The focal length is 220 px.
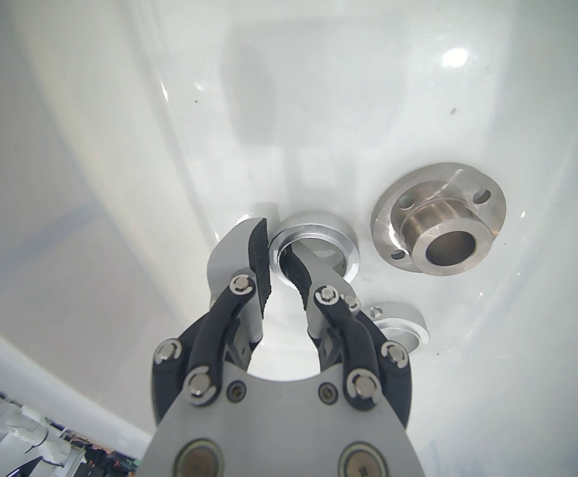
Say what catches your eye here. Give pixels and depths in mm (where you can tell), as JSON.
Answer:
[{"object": "clear tray", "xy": [134, 134]}, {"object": "flanged bronze bushing", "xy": [435, 222], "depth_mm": 82}, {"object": "silver ring", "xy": [324, 236]}]

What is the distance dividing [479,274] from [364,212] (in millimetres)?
78

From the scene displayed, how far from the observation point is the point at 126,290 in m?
0.150

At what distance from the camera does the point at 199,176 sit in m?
0.113

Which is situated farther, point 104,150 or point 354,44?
point 104,150

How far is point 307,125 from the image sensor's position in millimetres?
91

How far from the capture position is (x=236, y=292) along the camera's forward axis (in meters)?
0.083

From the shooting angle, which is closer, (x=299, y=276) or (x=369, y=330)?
(x=369, y=330)

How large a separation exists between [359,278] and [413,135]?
82 millimetres

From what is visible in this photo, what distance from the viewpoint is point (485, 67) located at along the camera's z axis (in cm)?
6.8

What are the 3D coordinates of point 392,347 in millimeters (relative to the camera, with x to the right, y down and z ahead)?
(38, 36, 73)

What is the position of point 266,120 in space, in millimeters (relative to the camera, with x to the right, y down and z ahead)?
(-7, -52, 92)

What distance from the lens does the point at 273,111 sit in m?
0.090

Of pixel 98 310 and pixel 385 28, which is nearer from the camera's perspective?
pixel 385 28

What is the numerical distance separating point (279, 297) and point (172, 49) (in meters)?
0.146

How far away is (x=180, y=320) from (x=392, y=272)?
18.4 cm

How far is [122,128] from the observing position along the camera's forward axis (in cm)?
10.5

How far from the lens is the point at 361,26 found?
0.227 feet
